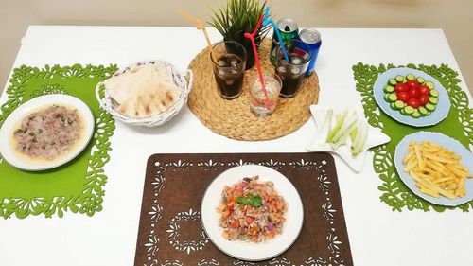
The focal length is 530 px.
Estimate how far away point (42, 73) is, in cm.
142.9
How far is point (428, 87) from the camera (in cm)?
136.0
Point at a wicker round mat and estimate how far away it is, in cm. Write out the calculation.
Pixel: (239, 107)
Edges: (189, 95), (309, 113)
Size in the image = sqrt((309 - 189)**2 + (113 - 95)**2) = 121 px
True size ~ 31.1 cm
Distance = focal length * true size / size in the image = 530 * 31.1 / 121 = 136.2 cm
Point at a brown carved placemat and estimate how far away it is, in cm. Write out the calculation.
Pixel: (187, 193)
Edges: (142, 210), (342, 208)
Size in the image = sqrt((342 - 142)**2 + (210 - 208)**2) = 200 px
True size ~ 46.0 cm
Distance = focal length * true size / size in the image = 530 * 46.0 / 200 = 121.9 cm
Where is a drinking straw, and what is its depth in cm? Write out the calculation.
Pixel: (257, 60)
Edges: (261, 14), (267, 109)
Size in the image = sqrt((267 - 261)**2 + (109 - 14)**2) = 95 px
True size ~ 22.2 cm
Distance = focal length * true size / size in the image = 530 * 22.2 / 95 = 123.9 cm
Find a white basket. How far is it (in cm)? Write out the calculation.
Pixel: (157, 117)
Edges: (103, 108), (191, 87)
Size in the image = sqrt((191 - 103)**2 + (108 - 87)**2) = 90 px
True size ~ 21.9 cm
Distance = focal length * true size / size in the image = 530 * 21.9 / 90 = 129.0 cm
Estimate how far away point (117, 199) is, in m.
1.223
